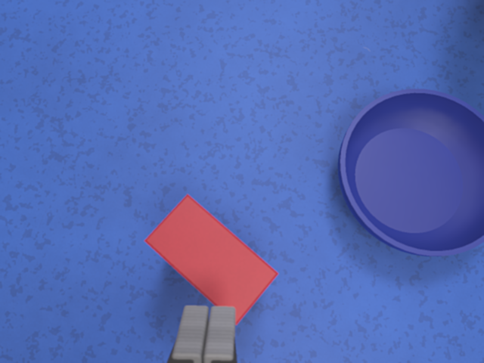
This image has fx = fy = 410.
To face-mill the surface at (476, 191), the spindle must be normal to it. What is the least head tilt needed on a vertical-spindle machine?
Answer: roughly 45°
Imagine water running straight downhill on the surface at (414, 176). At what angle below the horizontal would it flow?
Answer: roughly 0°
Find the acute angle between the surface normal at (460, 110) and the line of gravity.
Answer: roughly 85°
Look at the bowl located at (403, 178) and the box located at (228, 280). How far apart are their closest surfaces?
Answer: roughly 5 centimeters
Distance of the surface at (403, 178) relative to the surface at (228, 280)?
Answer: roughly 12 centimeters
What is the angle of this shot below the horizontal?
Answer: roughly 75°
